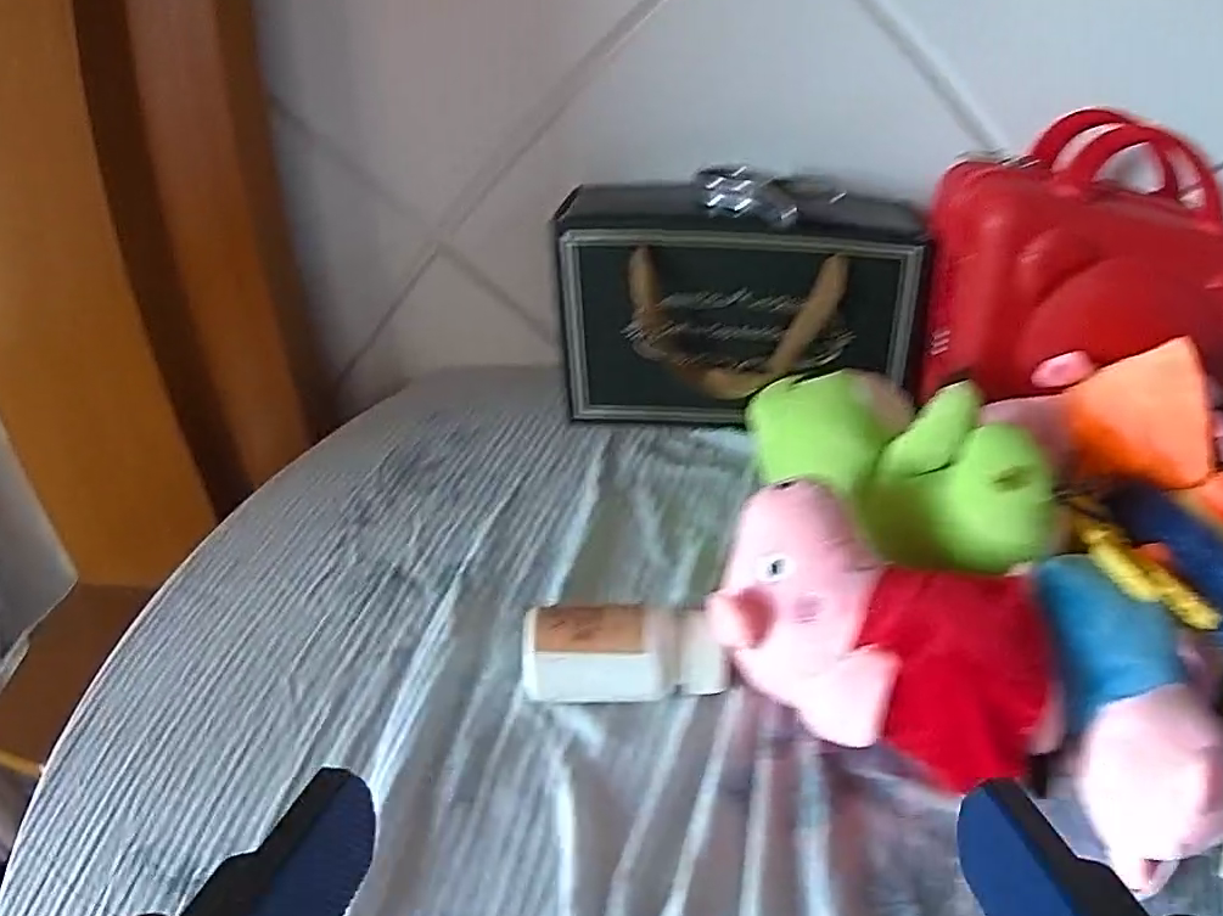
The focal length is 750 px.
**When handing tools across in bottom-to-top image order, which of the white bottle at [615, 653] or the green plush passes over first?**
the white bottle

**Is the x-value of the white bottle at [615, 653] larger than that of the green plush in the image?**
no

**Would the claim 'the green plush sits to the left of the white bottle at [615, 653] from the camera's view' be a mistake?**
yes

